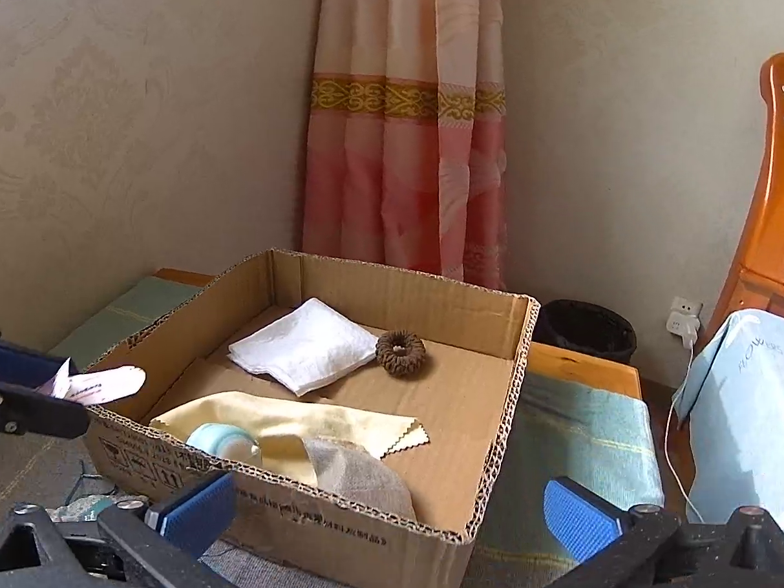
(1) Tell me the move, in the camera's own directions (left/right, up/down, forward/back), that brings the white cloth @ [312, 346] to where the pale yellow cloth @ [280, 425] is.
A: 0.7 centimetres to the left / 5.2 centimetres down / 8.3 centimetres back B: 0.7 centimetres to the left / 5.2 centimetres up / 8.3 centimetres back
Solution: A
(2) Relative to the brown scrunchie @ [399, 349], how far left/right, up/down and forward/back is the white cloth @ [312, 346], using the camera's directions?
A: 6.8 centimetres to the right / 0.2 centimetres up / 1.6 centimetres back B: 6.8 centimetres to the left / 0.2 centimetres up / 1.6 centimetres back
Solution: B
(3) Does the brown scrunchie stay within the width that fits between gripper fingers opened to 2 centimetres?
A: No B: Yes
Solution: A
